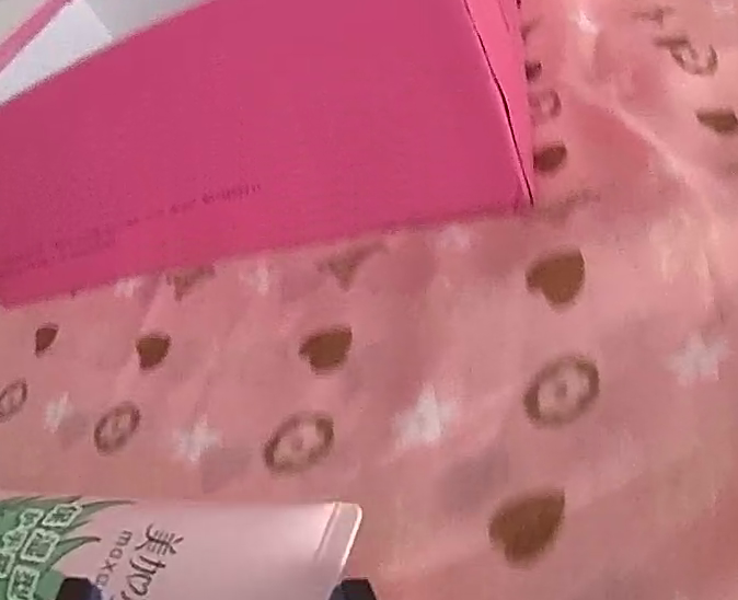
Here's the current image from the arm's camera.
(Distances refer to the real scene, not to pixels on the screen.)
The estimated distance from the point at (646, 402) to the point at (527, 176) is 96 millimetres.
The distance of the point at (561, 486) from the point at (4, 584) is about 134 millimetres.
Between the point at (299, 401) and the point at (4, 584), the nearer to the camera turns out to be the point at (4, 584).
